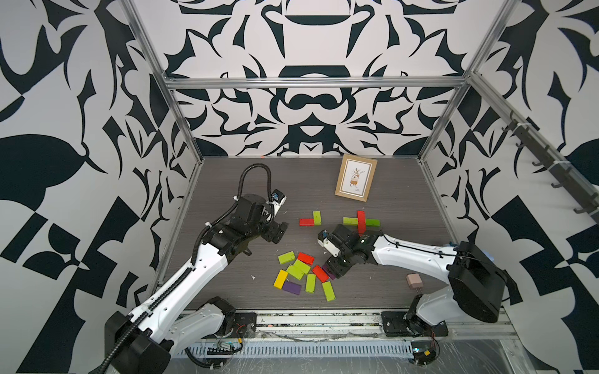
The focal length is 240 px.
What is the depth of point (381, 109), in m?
1.07
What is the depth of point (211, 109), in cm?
105.3
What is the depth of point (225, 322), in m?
0.65
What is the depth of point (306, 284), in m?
0.82
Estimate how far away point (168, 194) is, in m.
1.00
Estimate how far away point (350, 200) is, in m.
1.05
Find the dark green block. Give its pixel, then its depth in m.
(371, 222), 0.990 m
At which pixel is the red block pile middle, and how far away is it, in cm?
(305, 258), 88.6 cm
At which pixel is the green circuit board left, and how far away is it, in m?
(224, 347), 0.711 m
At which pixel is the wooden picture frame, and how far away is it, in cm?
(355, 177), 103.5 cm
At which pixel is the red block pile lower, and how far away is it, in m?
(317, 270), 0.863 m
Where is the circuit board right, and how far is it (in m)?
(425, 352), 0.718 m
